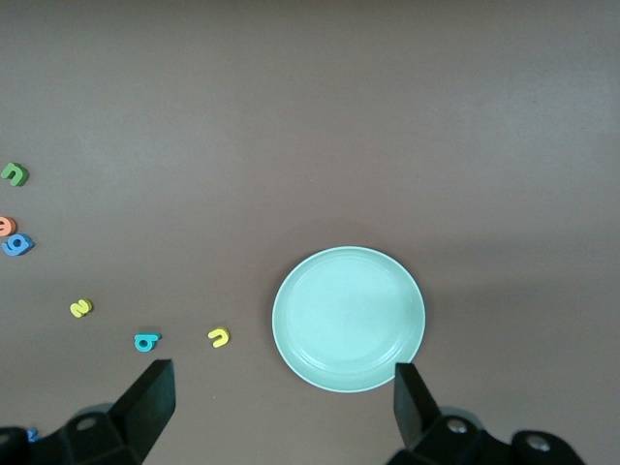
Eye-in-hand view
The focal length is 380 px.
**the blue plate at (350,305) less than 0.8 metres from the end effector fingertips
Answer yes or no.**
yes

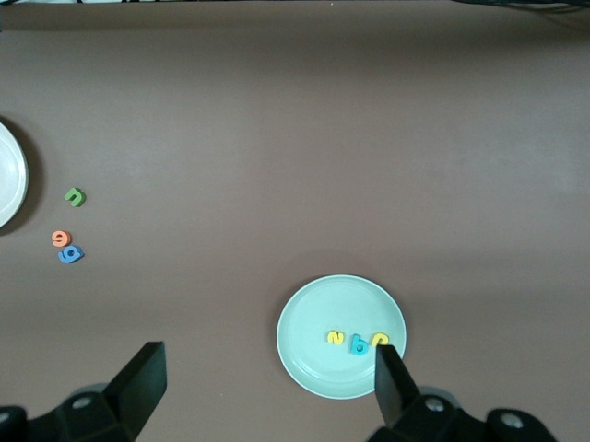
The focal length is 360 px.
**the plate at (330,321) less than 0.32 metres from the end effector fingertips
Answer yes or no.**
no

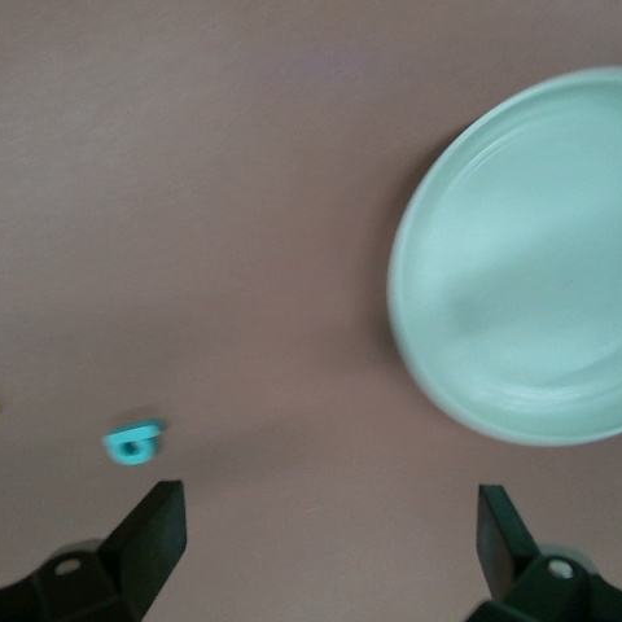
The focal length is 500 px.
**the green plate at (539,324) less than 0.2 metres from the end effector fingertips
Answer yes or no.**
yes

